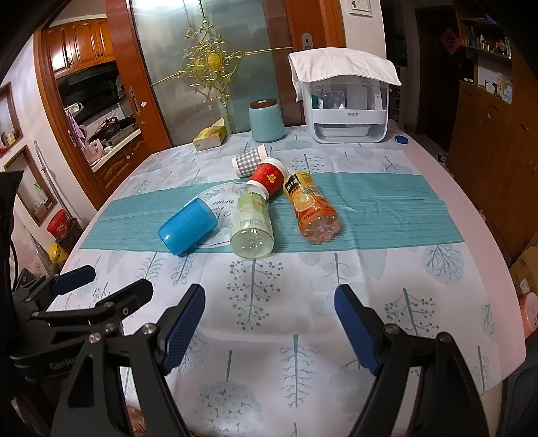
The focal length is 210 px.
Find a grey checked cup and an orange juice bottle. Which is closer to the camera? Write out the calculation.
Grey checked cup: pixel (249, 161), depth: about 45.9 cm
Orange juice bottle: pixel (311, 210), depth: about 29.5 cm
Comparison: 29.5 < 45.9
Closer to the camera: orange juice bottle
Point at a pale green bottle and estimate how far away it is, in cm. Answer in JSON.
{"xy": [252, 229], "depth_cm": 28.4}
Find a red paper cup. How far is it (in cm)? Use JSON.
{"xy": [267, 178], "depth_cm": 38.8}
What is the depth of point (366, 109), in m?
0.486
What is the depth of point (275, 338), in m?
0.234
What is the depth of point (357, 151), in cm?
52.4
